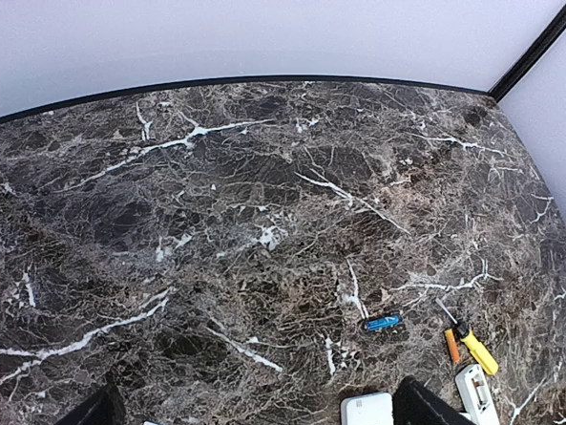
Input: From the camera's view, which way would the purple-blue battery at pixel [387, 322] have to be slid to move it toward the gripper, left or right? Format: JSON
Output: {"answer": "left"}
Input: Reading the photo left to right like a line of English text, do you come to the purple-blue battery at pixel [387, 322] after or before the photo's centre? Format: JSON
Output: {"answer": "after"}
